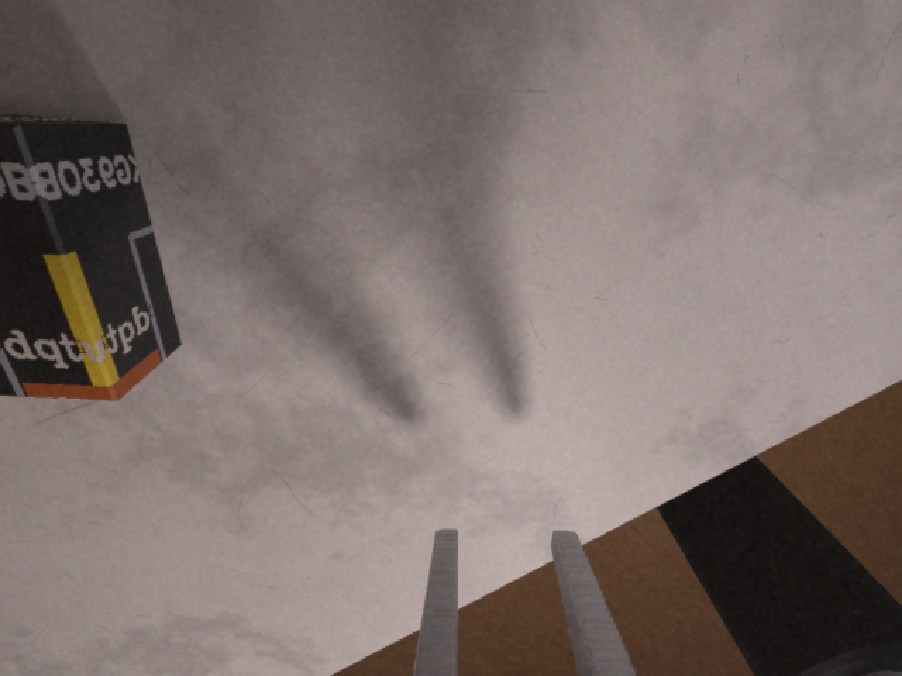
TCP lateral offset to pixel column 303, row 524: Left: 7.9 centimeters.
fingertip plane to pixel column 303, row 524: 2.9 centimeters.
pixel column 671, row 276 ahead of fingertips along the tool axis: 3.3 centimeters.
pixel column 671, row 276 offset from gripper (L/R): Right: 5.0 centimeters.
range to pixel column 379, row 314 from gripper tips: 8.1 centimeters.
